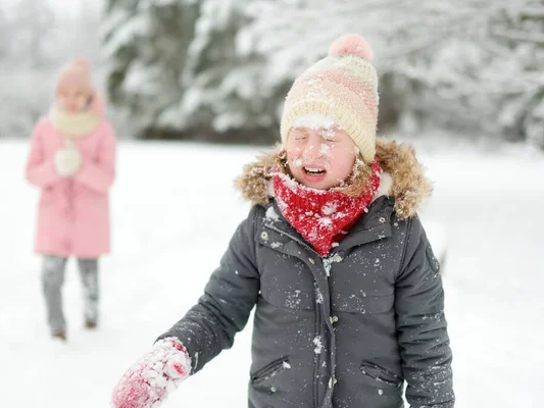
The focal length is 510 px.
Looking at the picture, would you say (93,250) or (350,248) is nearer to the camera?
(350,248)

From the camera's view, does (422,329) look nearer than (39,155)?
Yes

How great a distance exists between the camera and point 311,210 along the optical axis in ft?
5.53

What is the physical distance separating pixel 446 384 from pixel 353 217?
61cm

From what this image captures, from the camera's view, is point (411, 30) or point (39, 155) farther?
point (411, 30)

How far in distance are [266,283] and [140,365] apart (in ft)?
1.65

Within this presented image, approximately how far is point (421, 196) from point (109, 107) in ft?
62.8

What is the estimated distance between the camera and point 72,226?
3.77m

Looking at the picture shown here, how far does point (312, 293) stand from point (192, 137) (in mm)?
17113

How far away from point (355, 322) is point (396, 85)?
15.5 meters

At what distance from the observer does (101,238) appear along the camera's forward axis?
3.88 m

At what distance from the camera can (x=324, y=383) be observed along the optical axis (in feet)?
5.41

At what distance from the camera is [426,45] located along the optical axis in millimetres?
6601

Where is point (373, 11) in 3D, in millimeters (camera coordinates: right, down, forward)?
(1239, -2359, 6209)

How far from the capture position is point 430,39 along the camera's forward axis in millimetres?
6464

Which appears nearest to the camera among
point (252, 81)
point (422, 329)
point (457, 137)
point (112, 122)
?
point (422, 329)

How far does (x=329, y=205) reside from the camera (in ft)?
5.53

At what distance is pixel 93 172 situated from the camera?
3767mm

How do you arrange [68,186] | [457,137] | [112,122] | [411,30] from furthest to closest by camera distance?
[112,122], [457,137], [411,30], [68,186]

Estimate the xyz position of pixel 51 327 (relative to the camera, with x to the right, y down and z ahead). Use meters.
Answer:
(-1.64, 0.92, 3.74)

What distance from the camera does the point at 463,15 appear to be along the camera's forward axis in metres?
5.92

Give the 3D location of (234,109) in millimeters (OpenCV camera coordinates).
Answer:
(-1152, -2883, 15418)

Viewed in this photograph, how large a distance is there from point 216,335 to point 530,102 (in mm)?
11212
